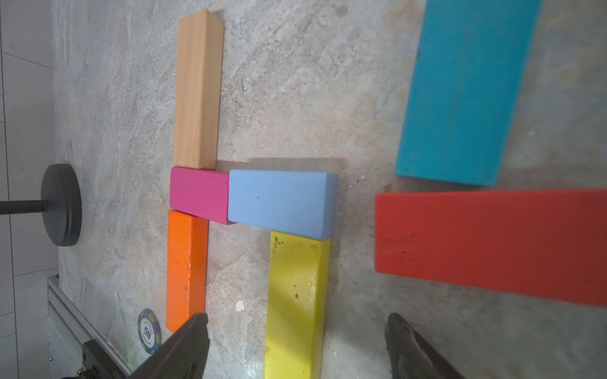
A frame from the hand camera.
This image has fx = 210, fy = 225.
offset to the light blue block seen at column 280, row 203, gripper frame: 0.3 inches to the left; 1.5 inches up; 1.2 inches forward
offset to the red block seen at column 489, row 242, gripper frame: 2.4 inches to the right; 1.8 inches up; 0.3 inches back
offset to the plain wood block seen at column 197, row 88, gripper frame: 2.5 inches to the left; 3.4 inches up; 3.5 inches forward
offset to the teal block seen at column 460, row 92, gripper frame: 2.1 inches to the right; 3.4 inches up; 0.6 inches forward
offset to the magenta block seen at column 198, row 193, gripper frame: 2.5 inches to the left; 1.1 inches up; 2.5 inches forward
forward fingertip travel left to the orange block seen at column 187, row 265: 2.1 inches
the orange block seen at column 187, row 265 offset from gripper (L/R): 3.0 inches to the left
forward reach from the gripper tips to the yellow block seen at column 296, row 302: 0.4 inches
